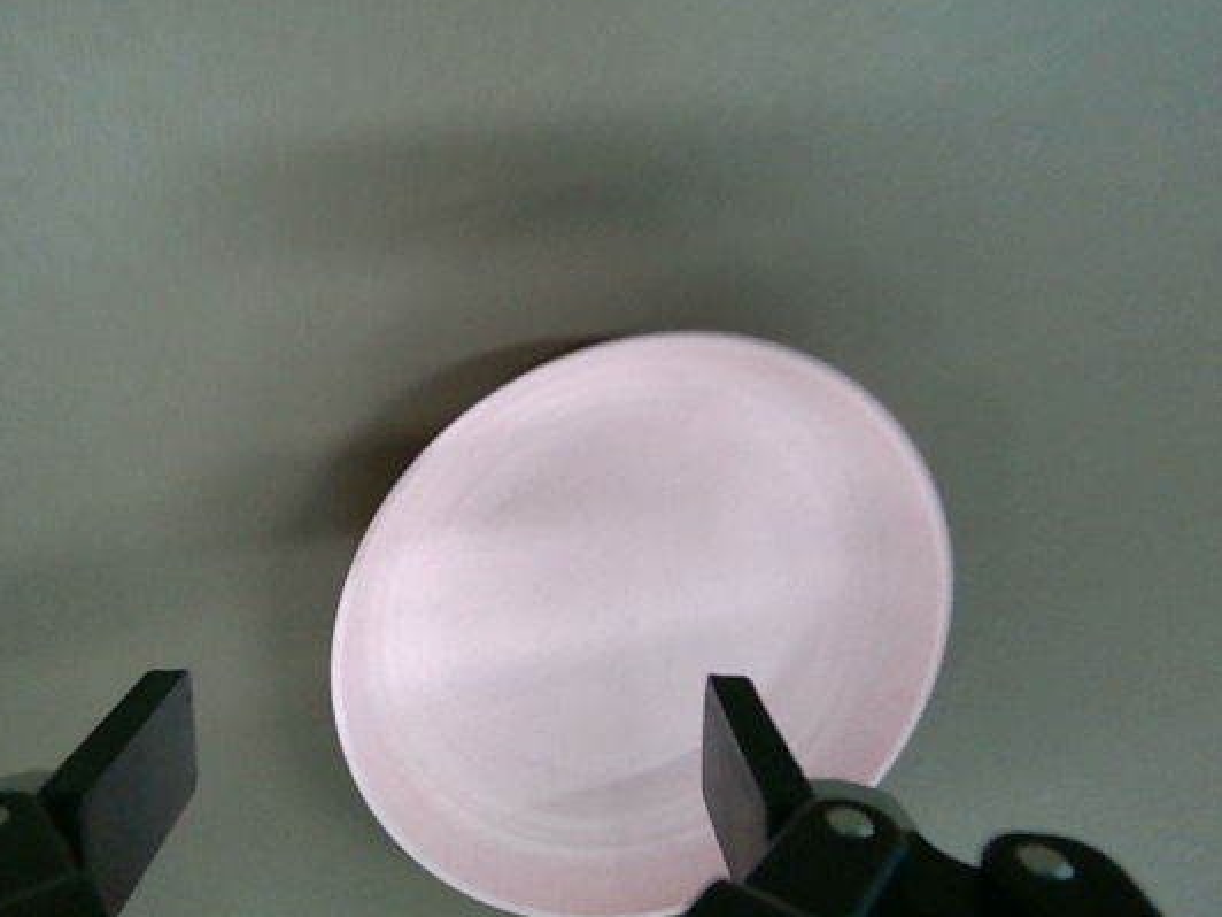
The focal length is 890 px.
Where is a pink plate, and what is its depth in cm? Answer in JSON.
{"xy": [646, 614], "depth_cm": 30.0}
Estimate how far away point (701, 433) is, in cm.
28.4
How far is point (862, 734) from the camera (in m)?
0.305
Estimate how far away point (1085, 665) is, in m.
0.346
